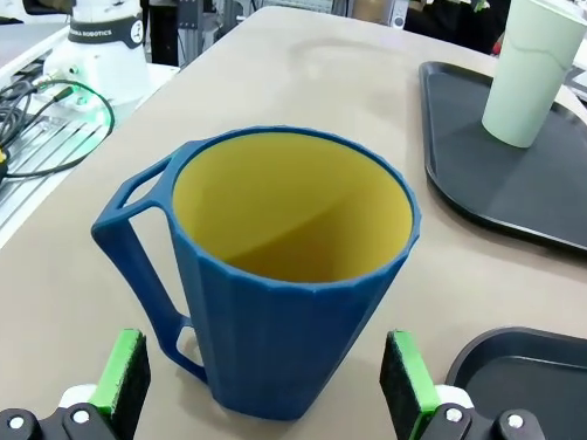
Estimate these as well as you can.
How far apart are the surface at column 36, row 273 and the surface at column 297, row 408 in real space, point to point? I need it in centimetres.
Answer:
17.9
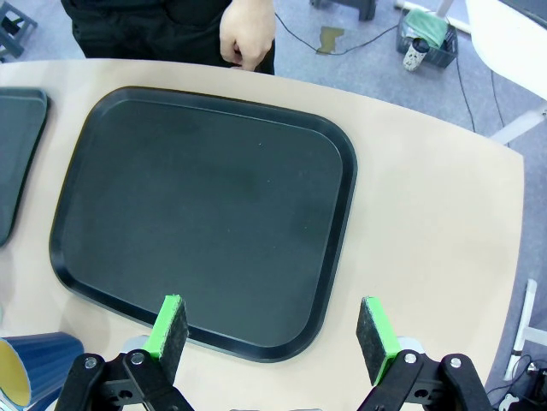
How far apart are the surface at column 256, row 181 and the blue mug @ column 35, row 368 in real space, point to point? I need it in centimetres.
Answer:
31.6
